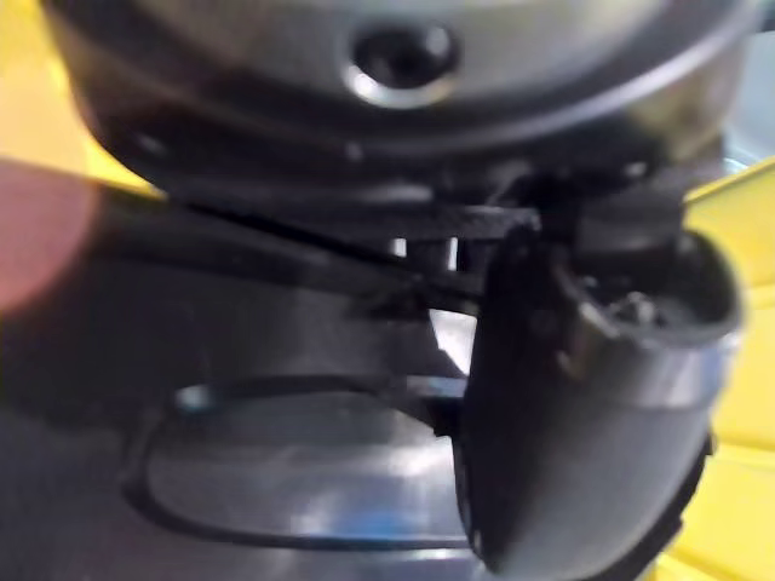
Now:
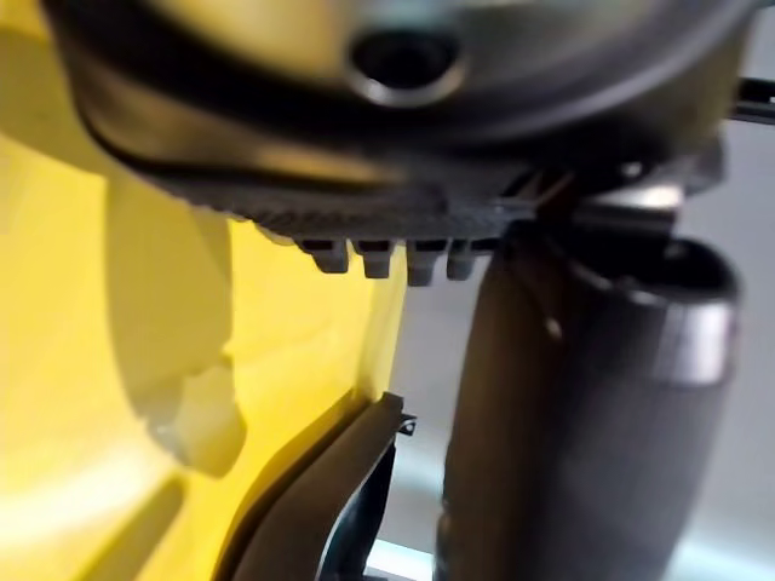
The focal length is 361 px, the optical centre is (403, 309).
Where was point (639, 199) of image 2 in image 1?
moved
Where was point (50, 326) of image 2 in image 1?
out of view
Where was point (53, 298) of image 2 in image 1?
out of view
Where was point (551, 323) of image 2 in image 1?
on the gripper
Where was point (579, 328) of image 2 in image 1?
on the gripper
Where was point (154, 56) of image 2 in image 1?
on the gripper
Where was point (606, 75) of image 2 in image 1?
on the gripper
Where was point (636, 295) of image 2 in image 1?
on the gripper
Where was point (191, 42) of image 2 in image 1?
on the gripper
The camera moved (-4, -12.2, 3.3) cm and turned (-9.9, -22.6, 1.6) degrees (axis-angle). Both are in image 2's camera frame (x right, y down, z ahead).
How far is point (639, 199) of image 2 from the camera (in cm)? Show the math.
Same point in image 1: it moved, so can't triangulate
Depth by eye ≈ 4.9 cm
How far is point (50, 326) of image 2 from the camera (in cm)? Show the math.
Same point in image 1: out of view, so can't triangulate
Depth by eye ≈ 7.5 cm
